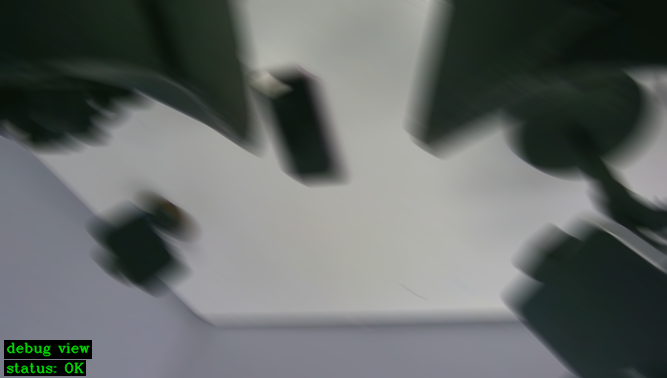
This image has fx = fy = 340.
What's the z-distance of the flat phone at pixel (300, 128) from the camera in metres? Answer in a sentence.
Seen from the camera, the flat phone at pixel (300, 128) lies at a depth of 0.427 meters.

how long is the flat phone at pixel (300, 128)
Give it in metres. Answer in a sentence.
The physical length of the flat phone at pixel (300, 128) comes to roughly 0.146 meters.

